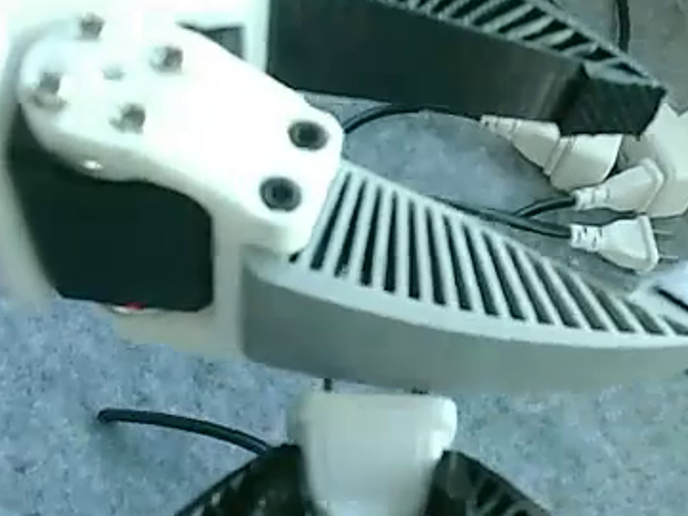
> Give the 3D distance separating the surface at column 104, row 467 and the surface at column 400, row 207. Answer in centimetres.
around 18.0 centimeters
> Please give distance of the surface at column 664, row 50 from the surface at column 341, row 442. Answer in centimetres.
around 39.6 centimeters
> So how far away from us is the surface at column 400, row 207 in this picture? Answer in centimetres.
around 11.8 centimeters
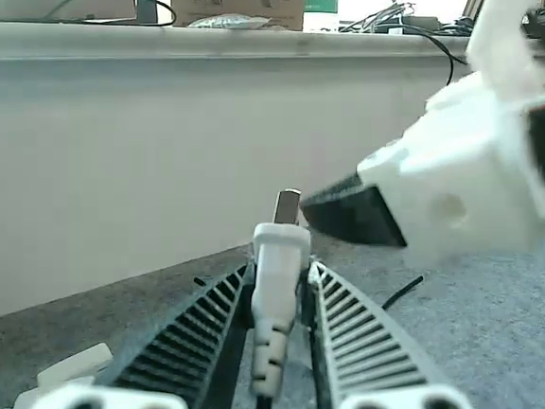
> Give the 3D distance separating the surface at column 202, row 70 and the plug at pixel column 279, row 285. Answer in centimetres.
around 40.7 centimeters
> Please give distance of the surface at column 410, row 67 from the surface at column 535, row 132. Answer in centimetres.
around 61.9 centimeters
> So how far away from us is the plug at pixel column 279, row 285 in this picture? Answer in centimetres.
around 12.5 centimeters
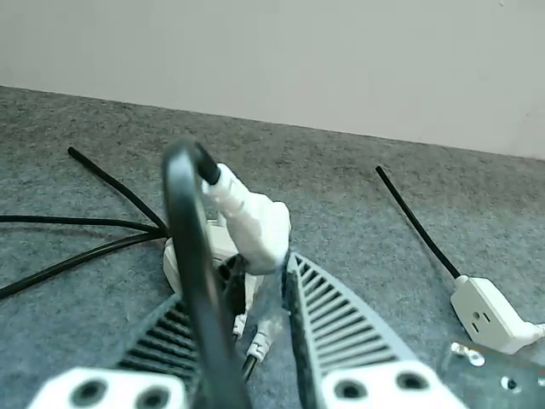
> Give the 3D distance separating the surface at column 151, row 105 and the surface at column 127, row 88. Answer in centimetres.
around 2.5 centimeters
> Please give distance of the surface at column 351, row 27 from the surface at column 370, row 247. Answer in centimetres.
around 19.8 centimeters
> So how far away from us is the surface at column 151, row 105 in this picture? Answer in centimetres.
around 37.2 centimeters
